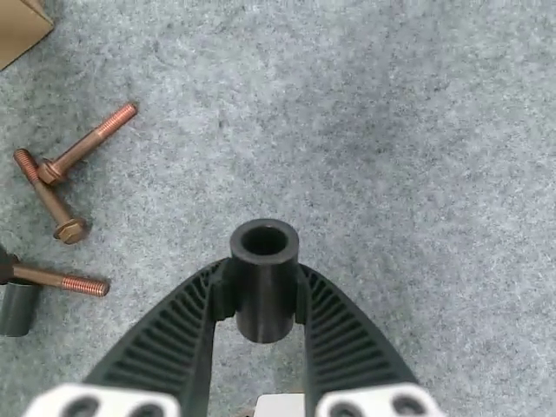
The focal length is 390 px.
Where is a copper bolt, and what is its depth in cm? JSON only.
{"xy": [53, 171], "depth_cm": 25.6}
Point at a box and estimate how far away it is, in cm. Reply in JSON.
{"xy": [26, 23], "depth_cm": 25.5}
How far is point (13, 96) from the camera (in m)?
0.276
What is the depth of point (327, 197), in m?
0.261
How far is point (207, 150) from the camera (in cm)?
26.7
